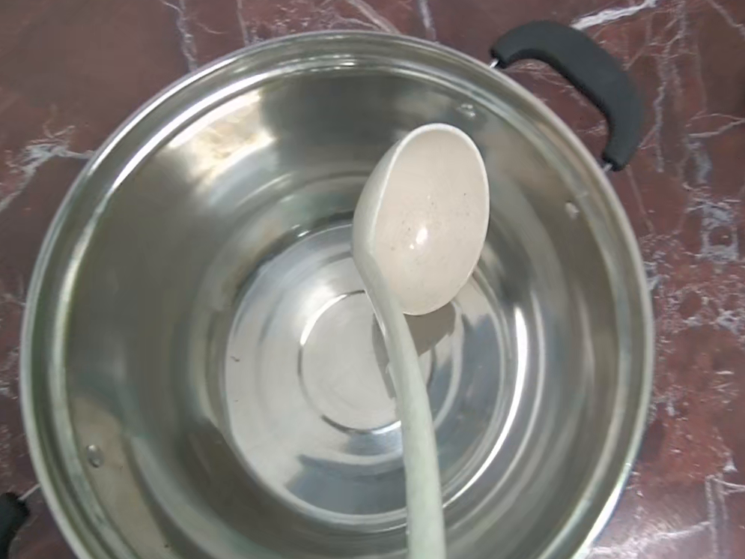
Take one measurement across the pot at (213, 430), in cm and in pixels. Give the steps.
True size ≈ 25.8 cm
Edges: (29, 442), (640, 260)
Apparent size = √((640 - 29)² + (442 - 260)²) = 638 px
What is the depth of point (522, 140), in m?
0.255
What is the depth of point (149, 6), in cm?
38.2
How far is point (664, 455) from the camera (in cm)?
32.3
